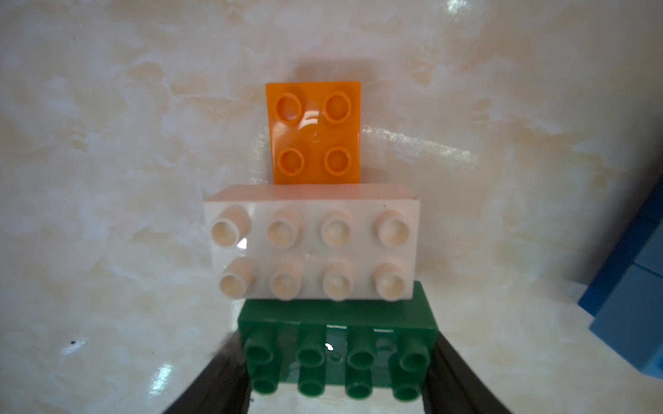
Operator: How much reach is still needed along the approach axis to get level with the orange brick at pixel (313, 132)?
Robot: Close to 1.5 centimeters.
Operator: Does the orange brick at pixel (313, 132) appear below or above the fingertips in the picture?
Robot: The orange brick at pixel (313, 132) appears above the fingertips in the picture.
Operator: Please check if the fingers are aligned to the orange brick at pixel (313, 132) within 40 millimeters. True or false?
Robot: false
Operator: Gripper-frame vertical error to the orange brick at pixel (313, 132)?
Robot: Move 7.3 centimeters up.
